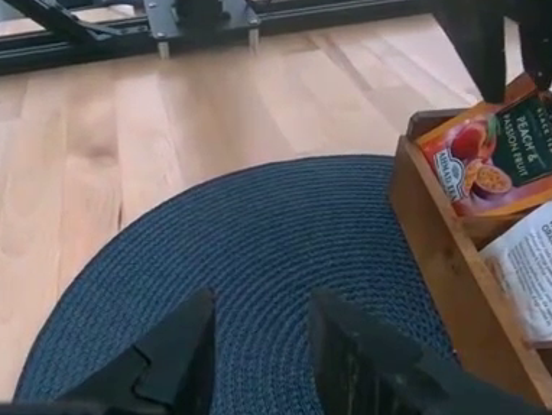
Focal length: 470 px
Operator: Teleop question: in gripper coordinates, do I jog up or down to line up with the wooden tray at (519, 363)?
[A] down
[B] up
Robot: [A]
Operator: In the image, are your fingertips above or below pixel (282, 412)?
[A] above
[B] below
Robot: [A]
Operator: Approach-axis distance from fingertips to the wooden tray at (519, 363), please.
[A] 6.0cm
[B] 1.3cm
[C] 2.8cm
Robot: [A]
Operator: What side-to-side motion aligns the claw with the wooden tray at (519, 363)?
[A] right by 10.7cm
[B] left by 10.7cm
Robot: [A]
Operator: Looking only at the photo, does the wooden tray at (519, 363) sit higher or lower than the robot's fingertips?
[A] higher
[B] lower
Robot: [B]
